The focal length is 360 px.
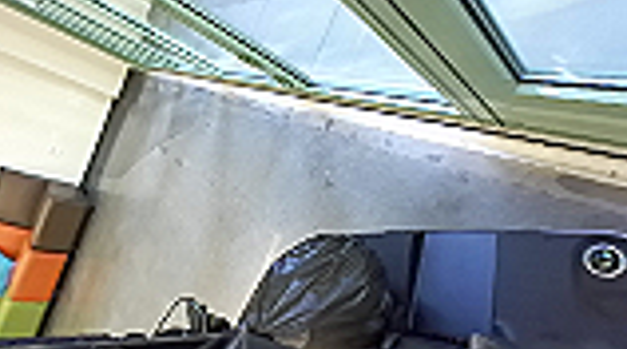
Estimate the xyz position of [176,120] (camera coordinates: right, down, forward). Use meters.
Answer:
(-1.032, -0.405, 2.708)

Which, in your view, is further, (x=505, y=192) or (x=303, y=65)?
(x=303, y=65)

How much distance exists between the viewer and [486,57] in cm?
69.2

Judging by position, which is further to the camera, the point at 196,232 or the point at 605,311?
the point at 196,232

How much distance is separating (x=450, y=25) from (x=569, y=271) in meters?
0.485

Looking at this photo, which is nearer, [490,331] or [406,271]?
[490,331]

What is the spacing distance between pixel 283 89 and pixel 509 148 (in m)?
1.085

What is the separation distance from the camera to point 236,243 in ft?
5.713

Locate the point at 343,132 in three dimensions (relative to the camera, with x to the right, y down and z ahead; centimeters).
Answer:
(12.0, -16.9, 145.5)

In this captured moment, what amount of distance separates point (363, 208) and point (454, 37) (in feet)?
2.366

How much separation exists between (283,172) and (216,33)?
643mm

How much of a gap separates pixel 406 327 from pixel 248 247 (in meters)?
1.004

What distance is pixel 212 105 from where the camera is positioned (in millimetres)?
2365

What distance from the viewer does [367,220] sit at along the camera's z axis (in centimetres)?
124.9

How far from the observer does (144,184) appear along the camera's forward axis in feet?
9.116

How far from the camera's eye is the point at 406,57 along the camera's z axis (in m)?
0.811

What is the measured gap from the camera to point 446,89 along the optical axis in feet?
2.964

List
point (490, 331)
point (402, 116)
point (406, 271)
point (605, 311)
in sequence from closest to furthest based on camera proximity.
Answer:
point (605, 311) → point (490, 331) → point (406, 271) → point (402, 116)

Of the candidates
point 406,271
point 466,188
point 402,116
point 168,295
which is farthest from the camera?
point 168,295

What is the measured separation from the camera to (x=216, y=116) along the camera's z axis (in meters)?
2.270

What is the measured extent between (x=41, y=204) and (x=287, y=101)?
2914 millimetres

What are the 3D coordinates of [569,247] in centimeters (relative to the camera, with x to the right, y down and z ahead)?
(46.2, 13.3, 64.6)

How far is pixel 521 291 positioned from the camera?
677 millimetres
